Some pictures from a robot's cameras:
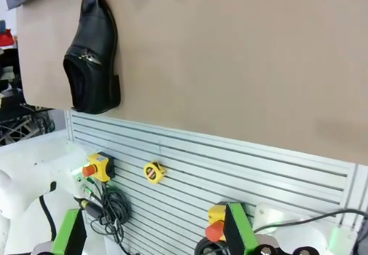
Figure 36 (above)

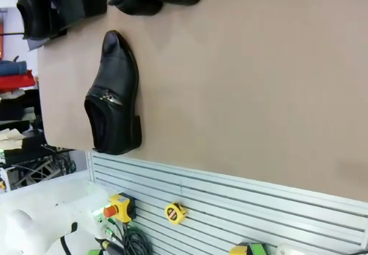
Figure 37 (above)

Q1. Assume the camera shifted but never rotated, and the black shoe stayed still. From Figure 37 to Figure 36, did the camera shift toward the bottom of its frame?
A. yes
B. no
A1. A

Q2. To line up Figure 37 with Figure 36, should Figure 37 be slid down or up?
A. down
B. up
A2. B

